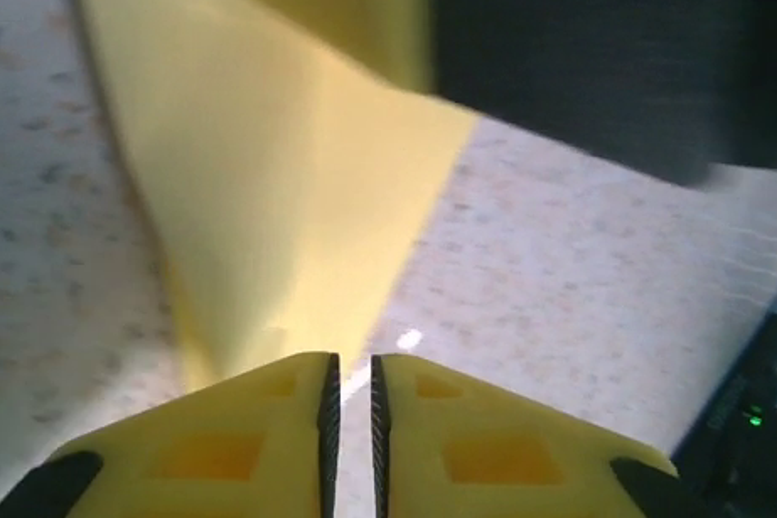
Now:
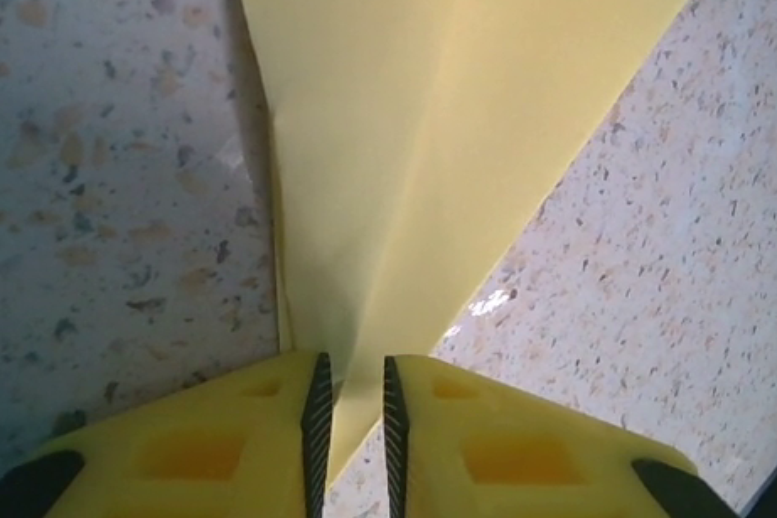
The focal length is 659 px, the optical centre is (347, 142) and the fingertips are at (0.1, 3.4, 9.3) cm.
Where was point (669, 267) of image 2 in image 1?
[527, 315]
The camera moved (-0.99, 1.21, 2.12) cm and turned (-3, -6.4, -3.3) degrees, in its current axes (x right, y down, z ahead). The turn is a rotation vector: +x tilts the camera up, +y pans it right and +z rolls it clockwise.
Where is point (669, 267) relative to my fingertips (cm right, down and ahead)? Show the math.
Same point in image 1: (527, 315)
Lens distortion: small
Without the rotation = (527, 315) rotated by (3, 6.4, 3.3) degrees = (596, 297)
Shift in x = 596 - 669 = -73 px
Pixels from centre = 596 - 347 = 249 px
Depth = (focal length · move right - pixels from centre · move ahead) / shift = (659 · (-0.99) - 249 · 2.12) / (-73) = (-652.41 - 527.88) / (-73) = -1180.29 / (-73) = 16.2 cm
Right of the camera = (x - centre x) · depth / focal length = (669 - 347) · 16.2 / 659 = 7.9 cm
Down from the camera = (y - centre y) · depth / focal length = (267 - 142) · 16.2 / 659 = 3.1 cm
Offset = (right, down, depth) - fingertips = (7.9, 3.1, 16.2) - (0.1, 3.4, 9.3) = (7.8, -0.3, 6.9) cm
Is that point where the fingertips would close? no
